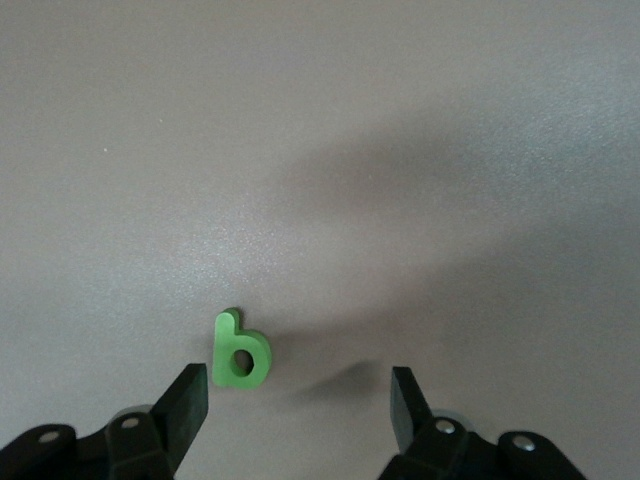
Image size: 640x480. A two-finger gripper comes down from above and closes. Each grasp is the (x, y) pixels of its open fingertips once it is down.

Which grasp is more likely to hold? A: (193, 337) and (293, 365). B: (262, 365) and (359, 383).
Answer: A

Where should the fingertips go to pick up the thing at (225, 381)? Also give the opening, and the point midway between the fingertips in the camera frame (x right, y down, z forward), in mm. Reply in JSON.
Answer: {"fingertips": [[192, 341], [297, 357]], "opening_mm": 47, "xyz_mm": [-35, 46, 170]}

